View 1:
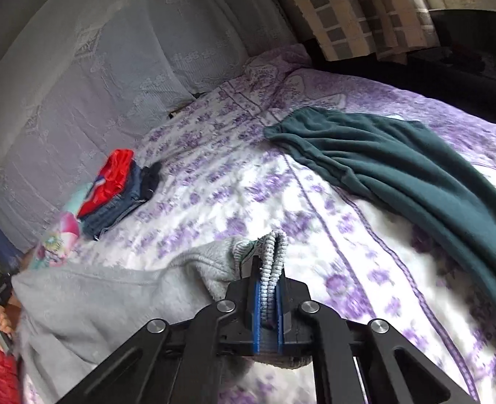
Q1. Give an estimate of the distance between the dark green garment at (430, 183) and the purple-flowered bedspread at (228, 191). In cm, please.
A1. around 27 cm

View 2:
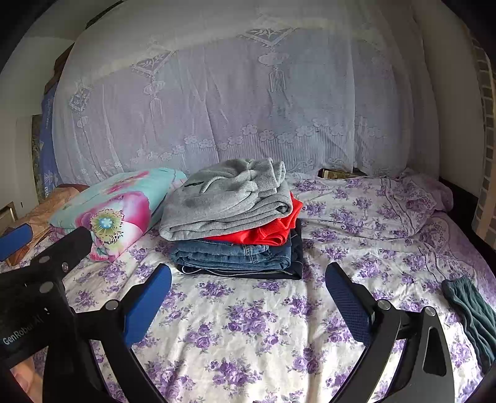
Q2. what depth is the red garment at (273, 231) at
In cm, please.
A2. around 32 cm

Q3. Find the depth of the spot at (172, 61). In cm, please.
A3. around 51 cm

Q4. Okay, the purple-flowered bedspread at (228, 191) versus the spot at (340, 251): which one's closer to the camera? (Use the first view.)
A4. the spot at (340, 251)

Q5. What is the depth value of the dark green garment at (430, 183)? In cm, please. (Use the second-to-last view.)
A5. around 15 cm

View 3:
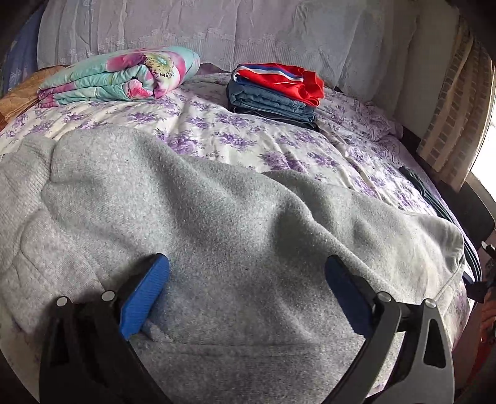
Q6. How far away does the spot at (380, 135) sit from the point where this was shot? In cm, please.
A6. around 67 cm

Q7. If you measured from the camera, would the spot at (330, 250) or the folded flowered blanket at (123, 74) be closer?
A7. the spot at (330, 250)

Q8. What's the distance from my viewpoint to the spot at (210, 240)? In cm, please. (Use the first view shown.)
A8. around 26 cm

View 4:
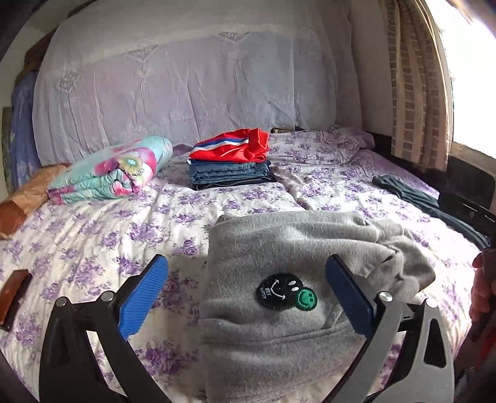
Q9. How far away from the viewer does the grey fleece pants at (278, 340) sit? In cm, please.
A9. around 11 cm

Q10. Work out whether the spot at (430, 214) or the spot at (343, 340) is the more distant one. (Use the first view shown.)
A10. the spot at (430, 214)

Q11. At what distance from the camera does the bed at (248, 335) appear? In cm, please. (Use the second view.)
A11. around 24 cm

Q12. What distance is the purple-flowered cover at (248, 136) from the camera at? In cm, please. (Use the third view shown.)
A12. around 31 cm

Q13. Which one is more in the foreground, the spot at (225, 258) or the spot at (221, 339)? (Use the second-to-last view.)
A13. the spot at (221, 339)

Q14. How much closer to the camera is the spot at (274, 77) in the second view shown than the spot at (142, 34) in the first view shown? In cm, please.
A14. 9 cm

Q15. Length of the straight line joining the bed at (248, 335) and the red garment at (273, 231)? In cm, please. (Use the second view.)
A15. around 18 cm

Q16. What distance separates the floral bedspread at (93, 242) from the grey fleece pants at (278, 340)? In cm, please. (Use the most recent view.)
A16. around 36 cm

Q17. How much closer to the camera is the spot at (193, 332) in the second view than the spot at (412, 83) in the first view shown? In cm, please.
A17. 9 cm

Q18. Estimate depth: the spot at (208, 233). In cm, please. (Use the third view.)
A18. around 11 cm

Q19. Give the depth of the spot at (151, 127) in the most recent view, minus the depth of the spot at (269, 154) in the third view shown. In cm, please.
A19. 50 cm

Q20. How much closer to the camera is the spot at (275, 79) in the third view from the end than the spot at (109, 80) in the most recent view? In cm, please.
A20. 9 cm

